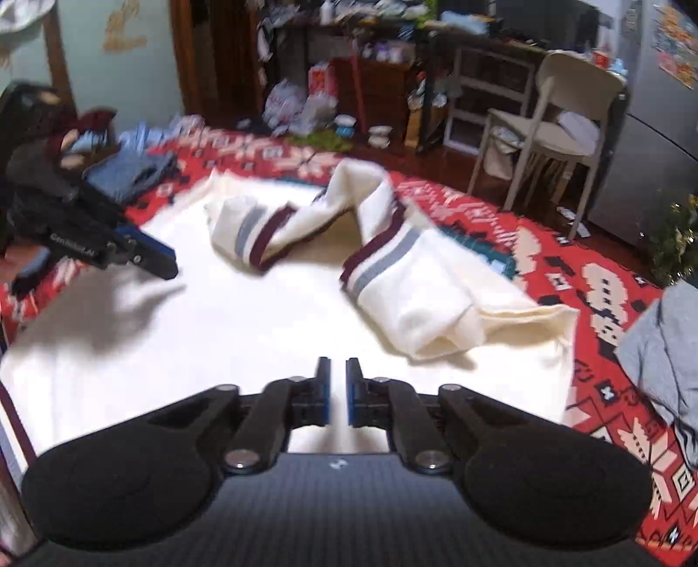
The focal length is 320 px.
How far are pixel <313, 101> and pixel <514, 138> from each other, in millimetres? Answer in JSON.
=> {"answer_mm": 1236}
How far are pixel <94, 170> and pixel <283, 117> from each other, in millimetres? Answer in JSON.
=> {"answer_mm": 1887}
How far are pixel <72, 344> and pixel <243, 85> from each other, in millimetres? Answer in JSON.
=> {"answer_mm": 2492}
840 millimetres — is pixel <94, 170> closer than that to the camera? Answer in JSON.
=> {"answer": true}
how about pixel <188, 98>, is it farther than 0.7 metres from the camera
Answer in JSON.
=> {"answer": true}
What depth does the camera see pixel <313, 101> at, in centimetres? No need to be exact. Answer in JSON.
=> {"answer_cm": 182}
